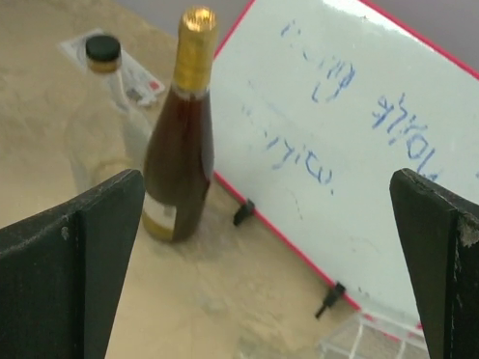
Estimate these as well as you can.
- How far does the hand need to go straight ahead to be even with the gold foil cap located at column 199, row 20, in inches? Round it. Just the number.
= 7
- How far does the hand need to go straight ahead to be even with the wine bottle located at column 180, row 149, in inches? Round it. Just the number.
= 6
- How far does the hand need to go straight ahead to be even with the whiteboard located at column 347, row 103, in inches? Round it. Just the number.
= 10
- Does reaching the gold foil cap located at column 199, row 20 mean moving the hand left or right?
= left
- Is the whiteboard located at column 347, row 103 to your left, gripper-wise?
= no
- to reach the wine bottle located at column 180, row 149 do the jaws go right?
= no
